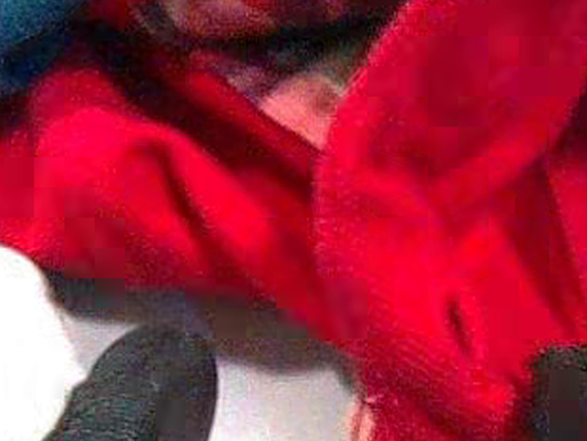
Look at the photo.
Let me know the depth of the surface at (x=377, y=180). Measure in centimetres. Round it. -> 10 centimetres.
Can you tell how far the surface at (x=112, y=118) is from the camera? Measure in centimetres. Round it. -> 16 centimetres.
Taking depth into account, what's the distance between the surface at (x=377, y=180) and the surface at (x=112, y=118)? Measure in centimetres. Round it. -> 7 centimetres.
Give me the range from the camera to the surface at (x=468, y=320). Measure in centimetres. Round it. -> 11 centimetres.
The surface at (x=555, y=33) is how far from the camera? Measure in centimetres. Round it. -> 11 centimetres.
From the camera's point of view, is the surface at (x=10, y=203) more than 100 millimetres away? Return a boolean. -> True
